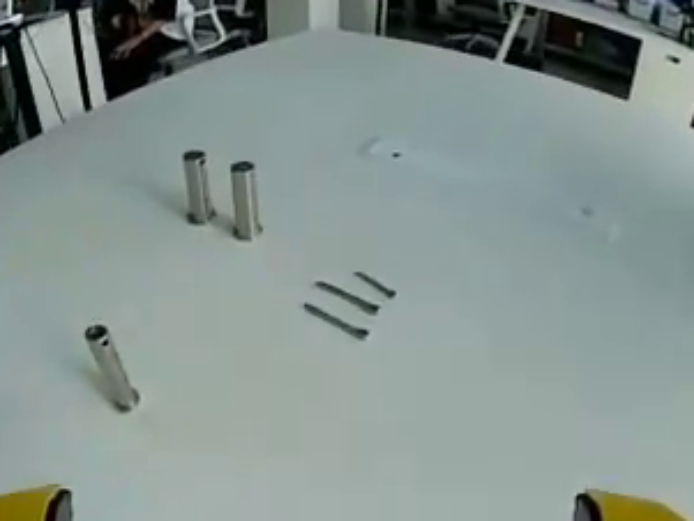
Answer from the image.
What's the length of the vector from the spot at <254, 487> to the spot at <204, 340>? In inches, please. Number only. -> 4.6
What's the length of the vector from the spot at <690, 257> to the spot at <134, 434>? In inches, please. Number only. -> 21.5
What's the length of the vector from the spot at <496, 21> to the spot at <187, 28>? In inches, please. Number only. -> 129.4
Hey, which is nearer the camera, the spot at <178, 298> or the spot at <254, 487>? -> spot at <254, 487>
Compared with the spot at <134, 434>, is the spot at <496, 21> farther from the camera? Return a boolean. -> True
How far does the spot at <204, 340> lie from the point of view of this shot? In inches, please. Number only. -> 12.7
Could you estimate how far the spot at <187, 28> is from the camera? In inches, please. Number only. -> 88.8
